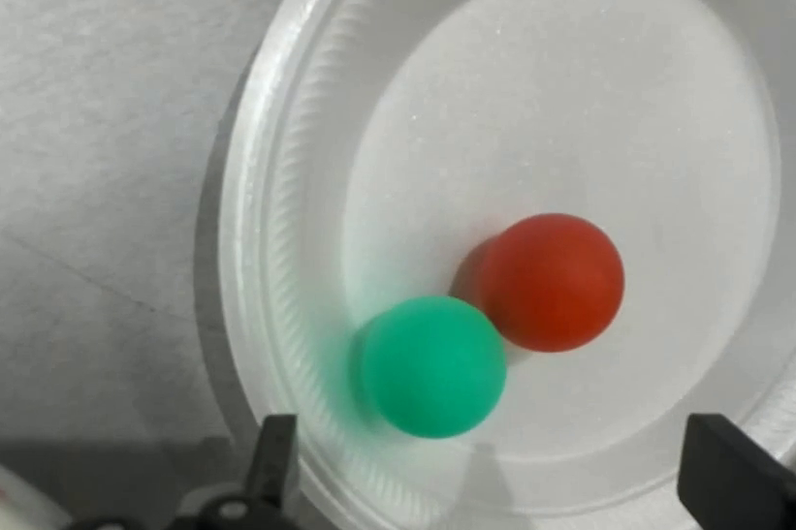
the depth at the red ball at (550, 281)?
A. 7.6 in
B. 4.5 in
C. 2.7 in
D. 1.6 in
A. 7.6 in
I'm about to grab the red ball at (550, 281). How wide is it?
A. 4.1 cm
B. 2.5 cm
A. 4.1 cm
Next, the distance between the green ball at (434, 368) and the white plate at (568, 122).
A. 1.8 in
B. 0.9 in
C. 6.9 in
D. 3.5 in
D. 3.5 in
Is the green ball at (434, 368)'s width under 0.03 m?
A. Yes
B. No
B. No
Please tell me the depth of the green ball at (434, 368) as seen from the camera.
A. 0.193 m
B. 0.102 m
A. 0.193 m
